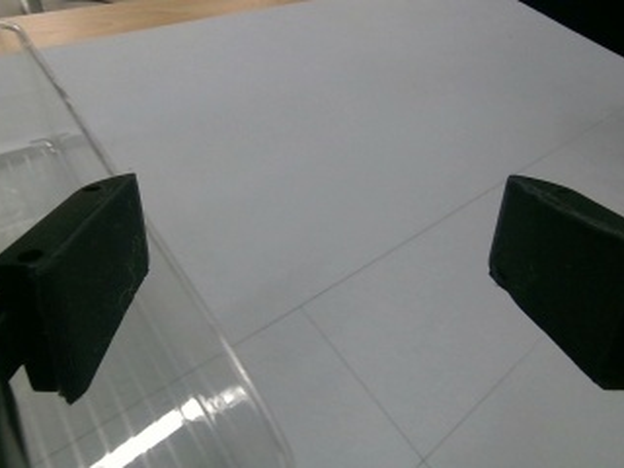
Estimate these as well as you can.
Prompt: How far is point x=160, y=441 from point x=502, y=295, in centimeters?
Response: 20.5 cm

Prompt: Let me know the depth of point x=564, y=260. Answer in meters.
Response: Roughly 0.081 m from the viewpoint.

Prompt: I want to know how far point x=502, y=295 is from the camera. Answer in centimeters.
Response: Looks like 26.1 cm.

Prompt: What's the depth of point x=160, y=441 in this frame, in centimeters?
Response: 17.2 cm.

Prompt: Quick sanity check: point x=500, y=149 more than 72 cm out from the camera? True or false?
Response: False

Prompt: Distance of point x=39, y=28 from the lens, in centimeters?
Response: It's 38.7 cm away.

